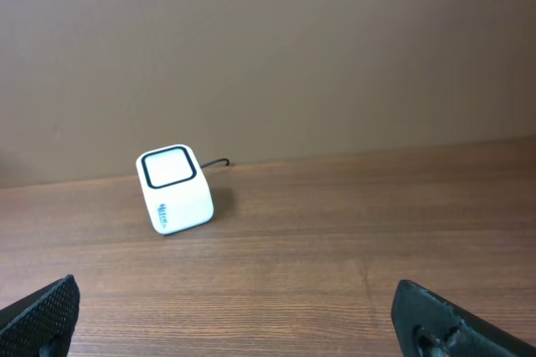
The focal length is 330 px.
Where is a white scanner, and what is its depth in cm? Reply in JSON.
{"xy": [175, 188], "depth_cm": 45.4}
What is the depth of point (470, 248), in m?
0.347
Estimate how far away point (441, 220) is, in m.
0.395
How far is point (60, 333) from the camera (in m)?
0.085
